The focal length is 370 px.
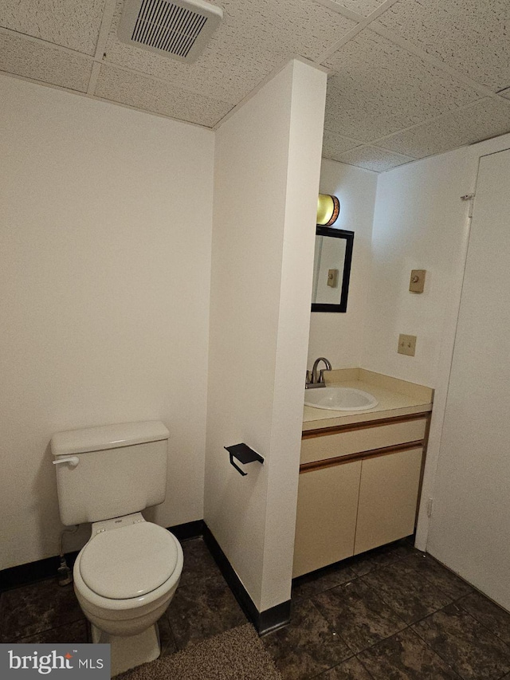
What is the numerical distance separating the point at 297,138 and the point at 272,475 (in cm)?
132

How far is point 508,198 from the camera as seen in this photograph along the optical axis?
5.80 ft

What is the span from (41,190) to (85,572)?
157cm

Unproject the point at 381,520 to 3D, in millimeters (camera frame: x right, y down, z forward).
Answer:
(697, 994, 2053)

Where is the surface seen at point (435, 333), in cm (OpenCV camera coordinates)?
(102, -4, 211)

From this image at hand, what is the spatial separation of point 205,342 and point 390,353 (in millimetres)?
1184

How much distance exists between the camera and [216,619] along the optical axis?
5.47 ft

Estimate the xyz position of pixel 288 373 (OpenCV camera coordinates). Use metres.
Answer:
(0.14, 0.14, 1.50)

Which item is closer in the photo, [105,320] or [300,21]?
[300,21]

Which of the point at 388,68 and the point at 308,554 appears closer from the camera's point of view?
the point at 388,68

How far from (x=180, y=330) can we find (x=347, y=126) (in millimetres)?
1322

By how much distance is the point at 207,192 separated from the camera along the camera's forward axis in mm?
1993

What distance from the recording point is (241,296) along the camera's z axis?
1.73 metres

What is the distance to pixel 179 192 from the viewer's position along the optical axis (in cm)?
192

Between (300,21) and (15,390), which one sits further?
(15,390)

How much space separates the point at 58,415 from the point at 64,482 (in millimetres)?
325

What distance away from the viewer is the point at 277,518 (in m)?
1.58

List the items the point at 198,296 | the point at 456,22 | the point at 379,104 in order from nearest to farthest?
1. the point at 456,22
2. the point at 379,104
3. the point at 198,296

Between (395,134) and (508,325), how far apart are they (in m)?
1.09

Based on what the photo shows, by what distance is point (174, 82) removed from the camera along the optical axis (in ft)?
4.90

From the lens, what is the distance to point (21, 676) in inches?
51.2

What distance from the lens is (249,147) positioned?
5.37 ft

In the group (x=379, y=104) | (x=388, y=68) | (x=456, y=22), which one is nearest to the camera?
(x=456, y=22)
